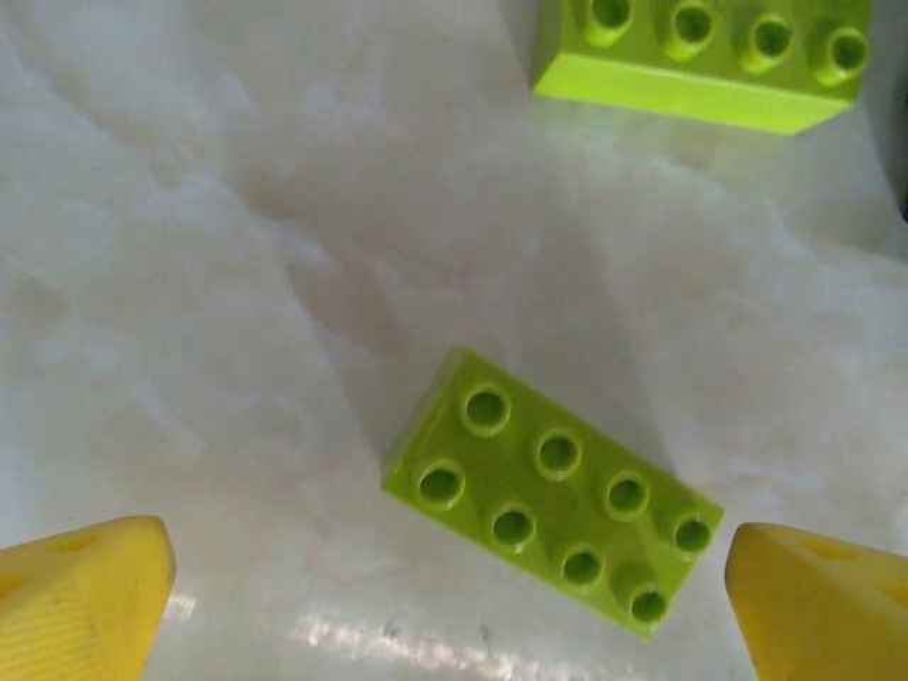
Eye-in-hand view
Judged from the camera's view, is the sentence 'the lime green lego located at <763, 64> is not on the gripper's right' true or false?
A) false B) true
A
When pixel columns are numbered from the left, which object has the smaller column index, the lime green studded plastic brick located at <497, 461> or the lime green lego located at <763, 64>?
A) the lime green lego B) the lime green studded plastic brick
B
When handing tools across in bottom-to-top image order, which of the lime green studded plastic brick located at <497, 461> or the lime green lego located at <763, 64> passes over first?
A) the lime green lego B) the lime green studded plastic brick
B
